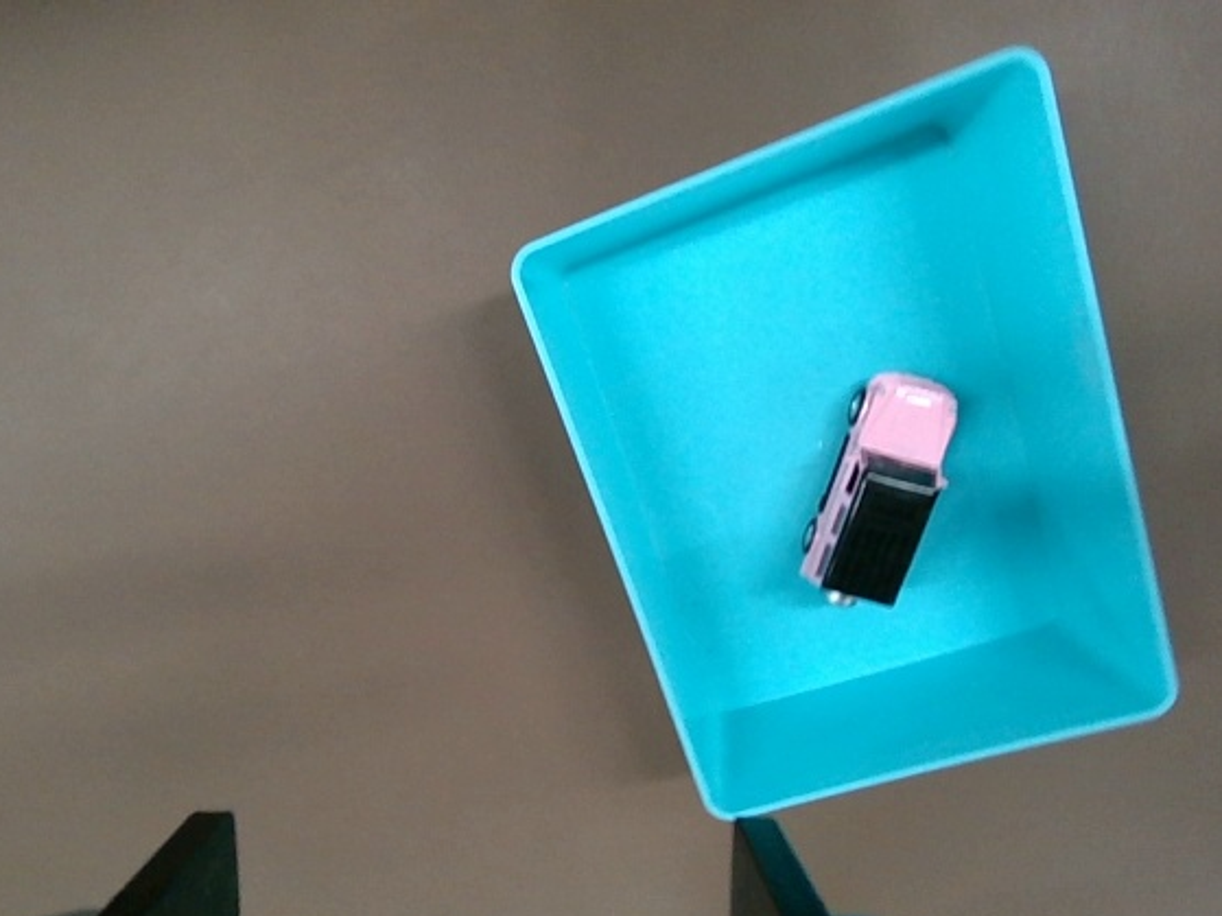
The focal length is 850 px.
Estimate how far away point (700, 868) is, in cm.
58.8
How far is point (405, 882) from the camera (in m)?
0.62
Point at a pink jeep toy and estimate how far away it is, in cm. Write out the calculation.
Position in the image: (877, 486)
Opposite edges: (842, 599), (925, 378)
Apparent span = sqrt((925 - 842)^2 + (599 - 378)^2) = 236 px
Real span: about 13.0 cm
Depth = focal length * real span / apparent span = 850 * 13.0 / 236 = 46.8 cm
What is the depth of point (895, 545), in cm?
45.4
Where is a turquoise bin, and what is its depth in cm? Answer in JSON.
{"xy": [600, 451], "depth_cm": 46.5}
